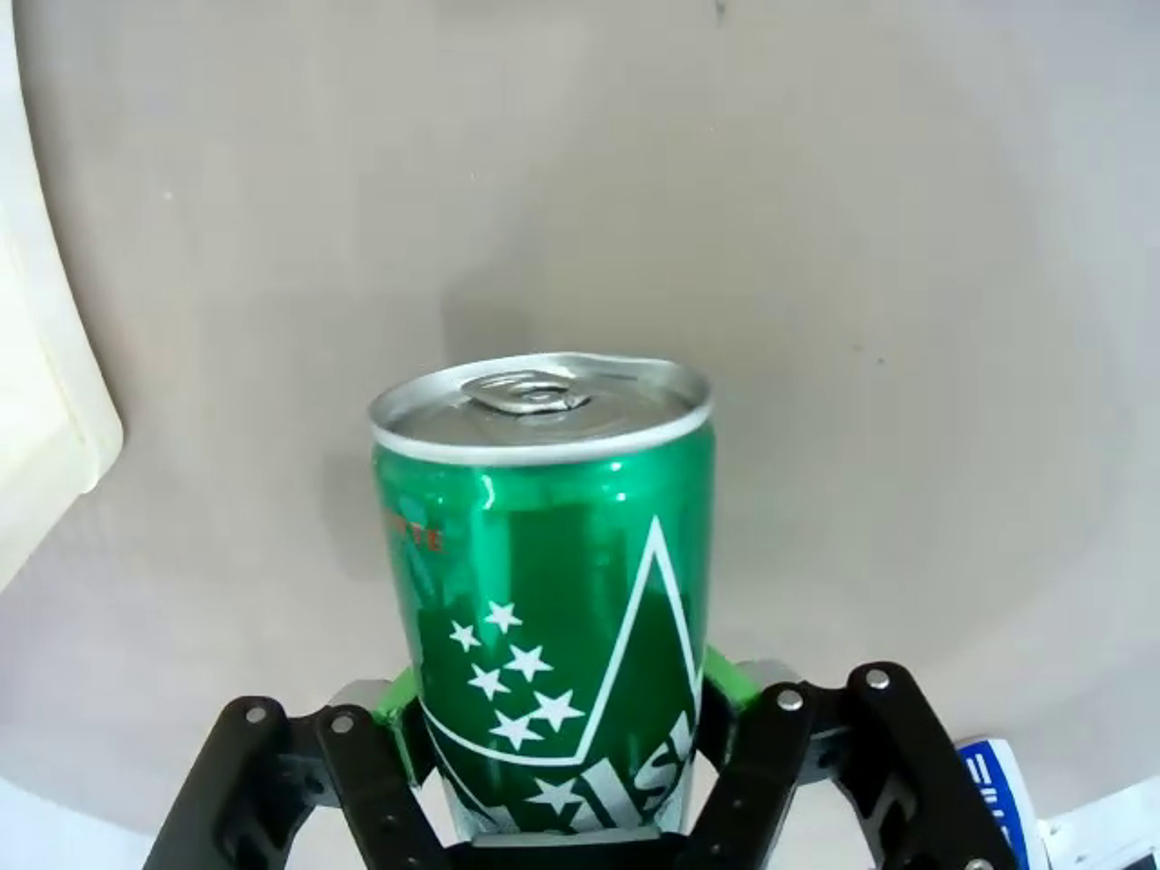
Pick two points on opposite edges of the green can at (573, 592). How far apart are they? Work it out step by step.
Actual size ≈ 4.9 cm
Endpoints: (399, 599), (707, 587)
Apparent size = √((707 - 399)² + (599 - 587)²) = 308 px
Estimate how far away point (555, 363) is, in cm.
12.8
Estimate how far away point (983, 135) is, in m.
0.10
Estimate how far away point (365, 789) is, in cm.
8.7
